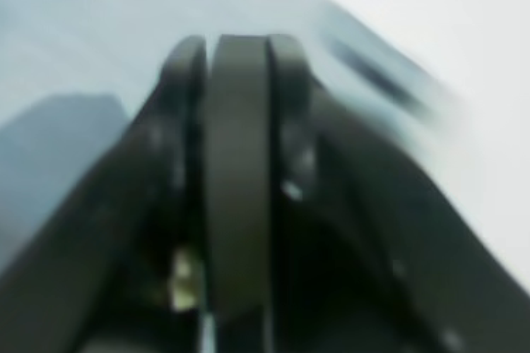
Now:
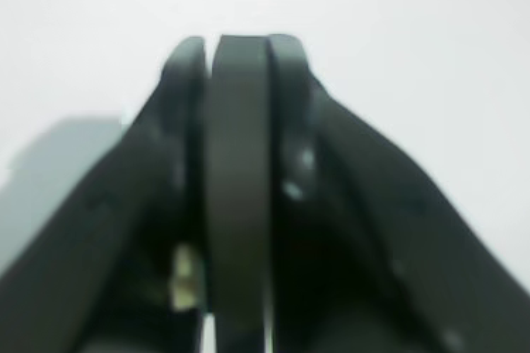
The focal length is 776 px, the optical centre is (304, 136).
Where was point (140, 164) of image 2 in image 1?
on the gripper
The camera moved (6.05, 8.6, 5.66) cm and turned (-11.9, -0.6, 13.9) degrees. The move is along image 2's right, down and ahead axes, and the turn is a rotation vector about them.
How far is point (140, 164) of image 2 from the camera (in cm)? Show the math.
Match in image 1: it moves with the camera, so can't triangulate
Estimated depth ≈ 8.9 cm
